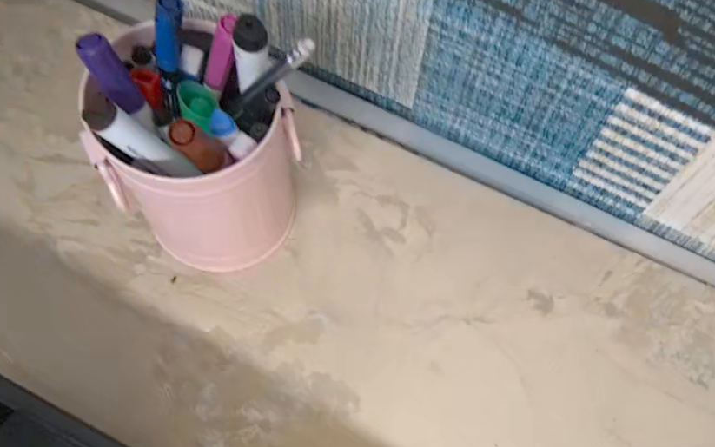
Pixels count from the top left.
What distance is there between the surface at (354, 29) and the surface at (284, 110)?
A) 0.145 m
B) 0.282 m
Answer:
A
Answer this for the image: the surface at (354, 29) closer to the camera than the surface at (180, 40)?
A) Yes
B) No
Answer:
B
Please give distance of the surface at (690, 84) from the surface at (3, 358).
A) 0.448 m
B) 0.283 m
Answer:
A
